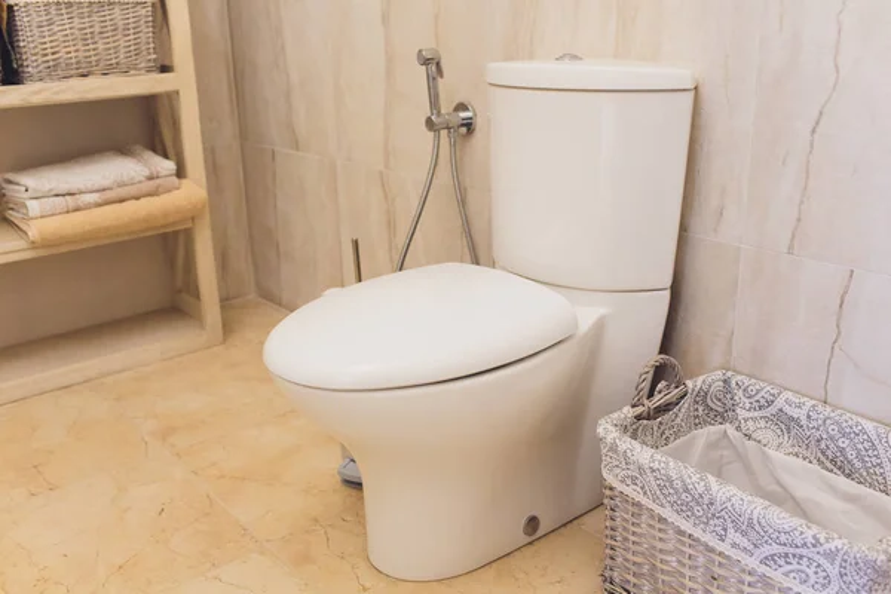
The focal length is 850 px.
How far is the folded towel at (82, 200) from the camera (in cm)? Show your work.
Edge pixels: (3, 206), (178, 188)
Real size: about 37.5 cm
Size in pixels = sqrt((178 - 3)^2 + (206 - 188)^2) = 176 px
Distance = focal length * real size / size in pixels = 850 * 37.5 / 176 = 181.1 cm
